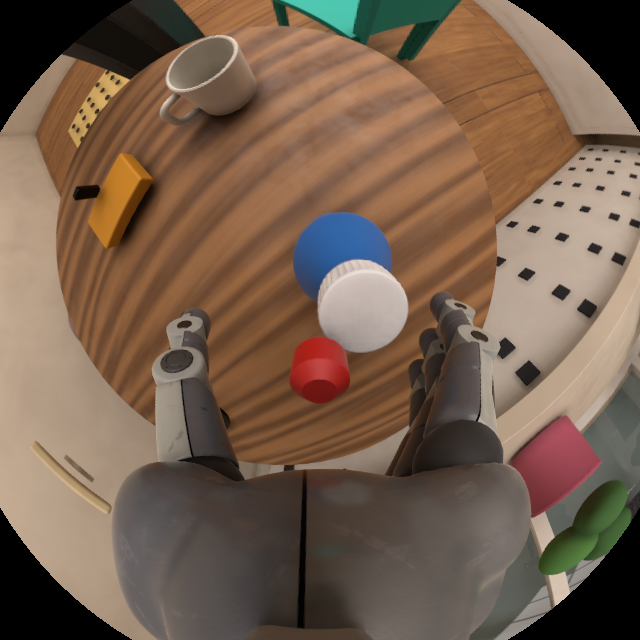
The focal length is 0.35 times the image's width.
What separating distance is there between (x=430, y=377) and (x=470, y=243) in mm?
262

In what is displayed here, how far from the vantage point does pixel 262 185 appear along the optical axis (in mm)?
237

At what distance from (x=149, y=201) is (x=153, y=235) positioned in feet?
0.18

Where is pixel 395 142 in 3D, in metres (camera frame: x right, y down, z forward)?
(0.095, -0.223, 0.208)

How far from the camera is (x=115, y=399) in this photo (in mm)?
735

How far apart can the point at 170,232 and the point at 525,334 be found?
2.857ft

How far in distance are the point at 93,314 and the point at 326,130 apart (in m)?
0.57

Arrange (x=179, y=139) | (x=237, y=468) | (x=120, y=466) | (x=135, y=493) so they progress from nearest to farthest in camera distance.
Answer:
(x=135, y=493) < (x=237, y=468) < (x=179, y=139) < (x=120, y=466)

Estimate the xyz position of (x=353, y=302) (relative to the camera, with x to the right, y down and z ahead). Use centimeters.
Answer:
(1.1, -0.6, 7.2)

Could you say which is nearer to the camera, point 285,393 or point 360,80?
point 360,80

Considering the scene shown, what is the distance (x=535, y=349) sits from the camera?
41.1 cm

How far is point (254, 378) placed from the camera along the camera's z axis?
0.38 metres

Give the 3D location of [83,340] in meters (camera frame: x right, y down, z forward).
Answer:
(-0.630, 0.055, 0.353)

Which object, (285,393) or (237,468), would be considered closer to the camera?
(237,468)

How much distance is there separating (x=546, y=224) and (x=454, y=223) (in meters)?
0.99

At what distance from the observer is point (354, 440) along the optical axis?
468mm

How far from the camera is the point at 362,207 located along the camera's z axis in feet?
0.82

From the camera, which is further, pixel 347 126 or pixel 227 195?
pixel 227 195

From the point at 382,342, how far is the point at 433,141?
30.0 centimetres

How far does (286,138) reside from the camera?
208 millimetres

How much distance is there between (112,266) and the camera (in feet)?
0.90

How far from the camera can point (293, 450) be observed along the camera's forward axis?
49.1 cm

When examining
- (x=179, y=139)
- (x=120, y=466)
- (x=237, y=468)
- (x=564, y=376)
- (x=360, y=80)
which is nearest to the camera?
(x=237, y=468)
